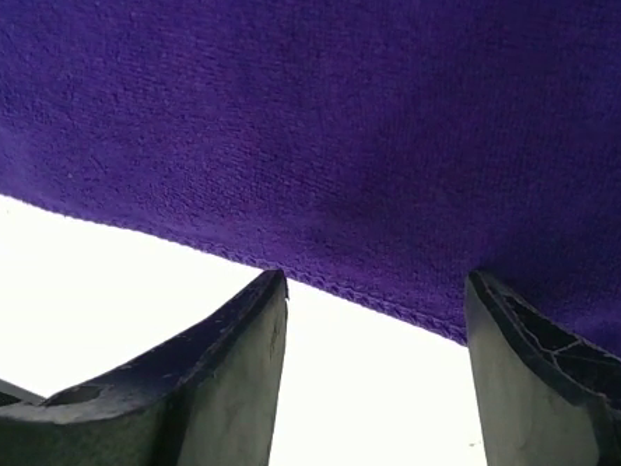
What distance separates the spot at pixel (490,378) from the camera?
The depth is 113 mm.
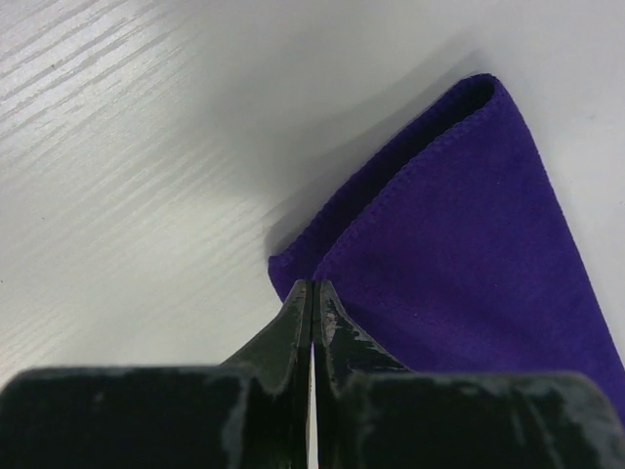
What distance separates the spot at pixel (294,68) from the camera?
The depth is 161 mm.
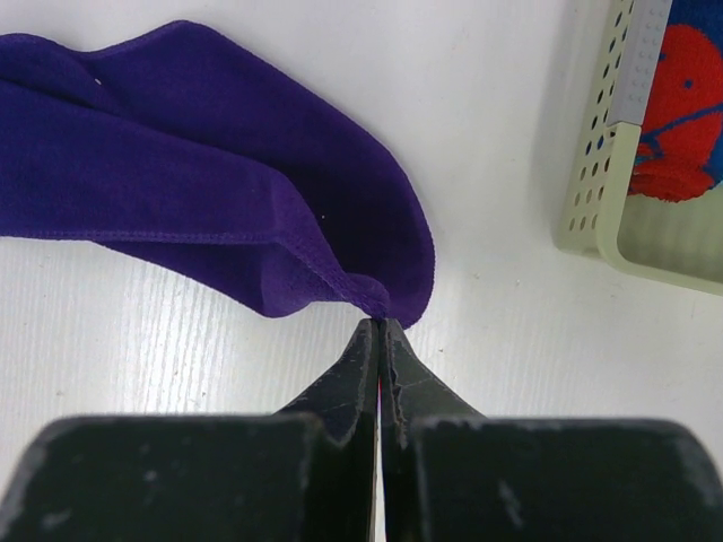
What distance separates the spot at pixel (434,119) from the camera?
The depth is 289 mm.
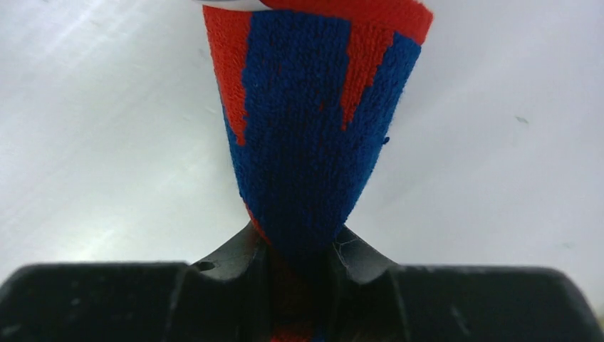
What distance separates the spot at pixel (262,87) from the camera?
The depth is 78 mm.
